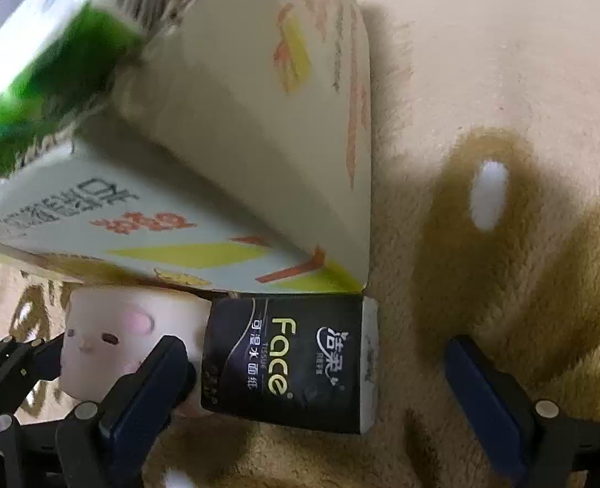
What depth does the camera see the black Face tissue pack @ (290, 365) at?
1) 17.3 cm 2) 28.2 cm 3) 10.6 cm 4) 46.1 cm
3
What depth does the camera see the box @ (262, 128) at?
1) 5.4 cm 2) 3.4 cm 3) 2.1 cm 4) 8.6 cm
1
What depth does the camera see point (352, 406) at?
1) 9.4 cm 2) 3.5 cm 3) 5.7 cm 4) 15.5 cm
1
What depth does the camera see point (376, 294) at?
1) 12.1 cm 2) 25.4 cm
1
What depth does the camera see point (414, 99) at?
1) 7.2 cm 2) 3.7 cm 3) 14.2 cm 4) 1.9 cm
3
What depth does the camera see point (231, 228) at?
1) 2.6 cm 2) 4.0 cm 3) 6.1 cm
3
